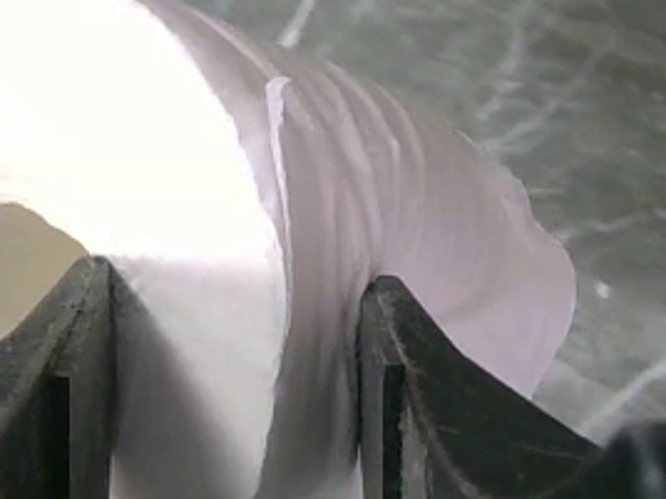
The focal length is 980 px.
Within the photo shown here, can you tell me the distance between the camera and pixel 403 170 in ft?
0.539

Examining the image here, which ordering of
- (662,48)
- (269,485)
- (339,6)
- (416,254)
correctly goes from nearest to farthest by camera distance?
(269,485)
(416,254)
(662,48)
(339,6)

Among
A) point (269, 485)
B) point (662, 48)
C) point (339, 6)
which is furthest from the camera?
point (339, 6)

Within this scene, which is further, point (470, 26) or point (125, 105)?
point (470, 26)

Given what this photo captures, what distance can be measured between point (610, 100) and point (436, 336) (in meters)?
0.282

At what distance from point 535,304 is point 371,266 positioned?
0.233 ft

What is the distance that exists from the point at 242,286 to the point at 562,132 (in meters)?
0.272

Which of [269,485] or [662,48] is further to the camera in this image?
[662,48]

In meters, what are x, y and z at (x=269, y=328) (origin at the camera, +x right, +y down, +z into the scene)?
(-0.008, 0.010, 0.127)

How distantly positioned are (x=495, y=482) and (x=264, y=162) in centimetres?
6.8

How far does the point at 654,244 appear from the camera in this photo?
0.365 metres

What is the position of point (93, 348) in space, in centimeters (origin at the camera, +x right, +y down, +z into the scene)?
(-2.6, 1.1, 10.7)

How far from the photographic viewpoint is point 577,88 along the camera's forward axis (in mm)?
375

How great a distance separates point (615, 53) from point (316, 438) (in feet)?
0.909

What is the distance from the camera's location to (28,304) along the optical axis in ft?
0.546

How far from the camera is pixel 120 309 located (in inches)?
4.83

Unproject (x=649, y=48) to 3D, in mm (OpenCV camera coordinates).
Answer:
(119, -76, 367)

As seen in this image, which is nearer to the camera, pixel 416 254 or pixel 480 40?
pixel 416 254

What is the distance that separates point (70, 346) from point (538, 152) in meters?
0.296

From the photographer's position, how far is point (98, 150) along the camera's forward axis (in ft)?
0.460

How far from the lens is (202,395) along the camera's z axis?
0.132 m

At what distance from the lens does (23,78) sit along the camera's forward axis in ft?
0.484

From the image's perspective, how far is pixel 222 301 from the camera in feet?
0.426
